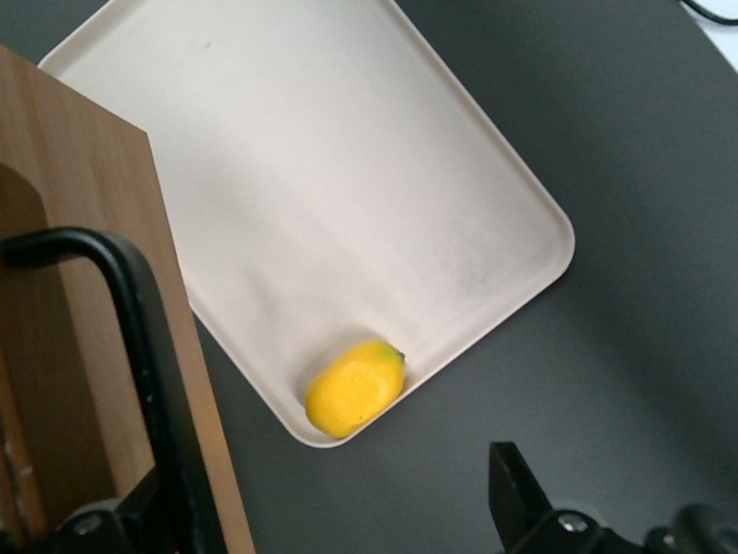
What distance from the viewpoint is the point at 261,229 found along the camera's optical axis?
386mm

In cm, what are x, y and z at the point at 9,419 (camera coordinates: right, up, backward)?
(-8.2, -3.2, -11.0)

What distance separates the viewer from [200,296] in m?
0.390

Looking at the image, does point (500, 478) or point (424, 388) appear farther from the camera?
point (424, 388)

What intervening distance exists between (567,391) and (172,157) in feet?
1.186

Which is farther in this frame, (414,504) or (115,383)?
(414,504)

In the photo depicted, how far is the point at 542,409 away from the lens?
1.242 feet

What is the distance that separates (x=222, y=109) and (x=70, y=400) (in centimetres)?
30.4

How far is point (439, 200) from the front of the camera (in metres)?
0.377

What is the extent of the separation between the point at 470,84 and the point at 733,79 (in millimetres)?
194

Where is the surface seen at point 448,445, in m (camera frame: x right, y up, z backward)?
(0.063, -0.134, -0.385)

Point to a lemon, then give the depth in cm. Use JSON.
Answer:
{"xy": [357, 388], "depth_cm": 34.2}

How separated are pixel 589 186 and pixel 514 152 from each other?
2.50 inches

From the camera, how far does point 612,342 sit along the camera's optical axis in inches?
14.69

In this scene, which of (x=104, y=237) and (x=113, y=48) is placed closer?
(x=104, y=237)

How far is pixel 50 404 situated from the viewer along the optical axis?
12.4 cm

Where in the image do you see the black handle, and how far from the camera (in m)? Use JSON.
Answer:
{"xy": [150, 359], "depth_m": 0.111}

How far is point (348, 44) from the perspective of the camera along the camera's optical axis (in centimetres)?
37.7

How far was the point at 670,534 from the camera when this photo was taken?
0.292 feet
